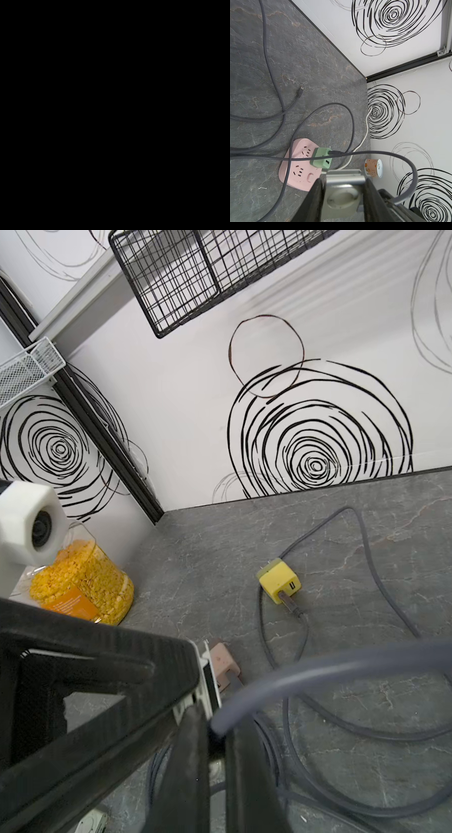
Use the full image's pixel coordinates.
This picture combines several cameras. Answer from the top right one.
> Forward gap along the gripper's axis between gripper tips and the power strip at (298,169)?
0.127 m.
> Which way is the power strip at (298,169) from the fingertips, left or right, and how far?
Left 0.099 m.
